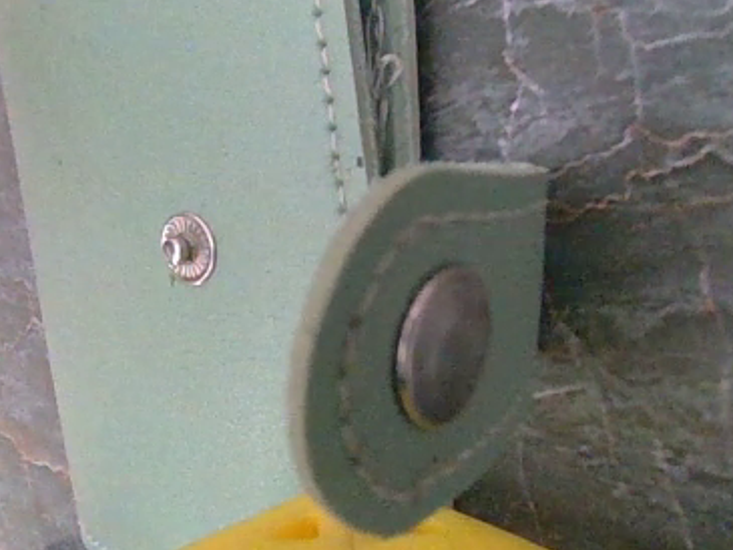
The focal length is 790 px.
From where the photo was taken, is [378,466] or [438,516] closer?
[378,466]

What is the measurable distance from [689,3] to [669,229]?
0.020m

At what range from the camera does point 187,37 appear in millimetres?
89

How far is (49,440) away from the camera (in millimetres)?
192

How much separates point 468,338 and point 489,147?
3.0 cm

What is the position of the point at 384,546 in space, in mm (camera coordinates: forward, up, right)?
(76, -26, 2)

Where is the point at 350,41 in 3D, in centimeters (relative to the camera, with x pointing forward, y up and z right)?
(7.7, 2.3, -0.2)

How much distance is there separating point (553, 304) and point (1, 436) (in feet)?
0.612

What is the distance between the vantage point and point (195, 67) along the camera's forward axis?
90 mm

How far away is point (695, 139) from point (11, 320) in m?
0.175

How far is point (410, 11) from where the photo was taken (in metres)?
0.084

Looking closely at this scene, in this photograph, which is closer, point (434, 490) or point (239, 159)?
point (434, 490)

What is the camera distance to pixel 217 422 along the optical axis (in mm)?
103

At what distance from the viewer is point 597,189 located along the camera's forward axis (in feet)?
0.250

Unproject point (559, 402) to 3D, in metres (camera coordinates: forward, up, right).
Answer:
(0.084, -0.013, 0.020)

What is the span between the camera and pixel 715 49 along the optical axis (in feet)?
0.216

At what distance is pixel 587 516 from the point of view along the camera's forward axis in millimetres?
85

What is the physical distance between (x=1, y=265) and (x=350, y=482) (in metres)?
0.166

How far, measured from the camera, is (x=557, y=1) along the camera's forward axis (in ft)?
0.246

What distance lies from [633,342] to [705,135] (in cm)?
2.1

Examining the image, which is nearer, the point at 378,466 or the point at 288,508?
the point at 378,466
